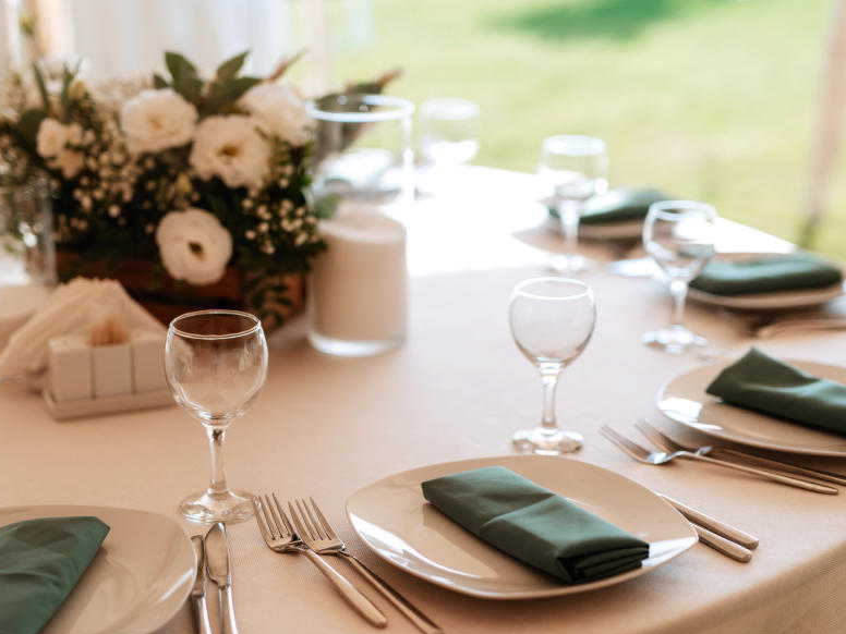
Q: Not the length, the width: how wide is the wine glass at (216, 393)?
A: I'd estimate 0.07 m.
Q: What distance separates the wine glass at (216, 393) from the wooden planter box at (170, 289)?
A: I'd say 0.44 m.
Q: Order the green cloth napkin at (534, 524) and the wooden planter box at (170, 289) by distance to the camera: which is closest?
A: Looks like the green cloth napkin.
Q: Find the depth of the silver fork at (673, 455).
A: The depth is 1.32 m.
